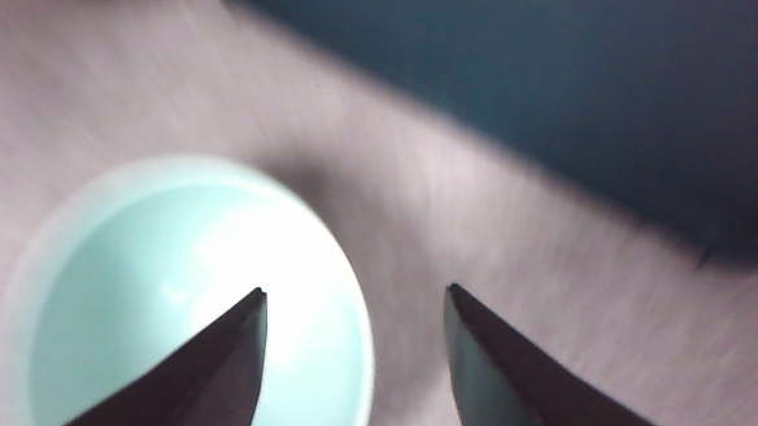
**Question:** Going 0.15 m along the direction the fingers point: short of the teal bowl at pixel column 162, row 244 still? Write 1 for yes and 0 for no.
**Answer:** 0

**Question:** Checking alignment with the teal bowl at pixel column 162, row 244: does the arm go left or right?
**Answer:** Left

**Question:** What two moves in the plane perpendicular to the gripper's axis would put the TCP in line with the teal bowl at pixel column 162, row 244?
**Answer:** 0.072 m left, 0.034 m down

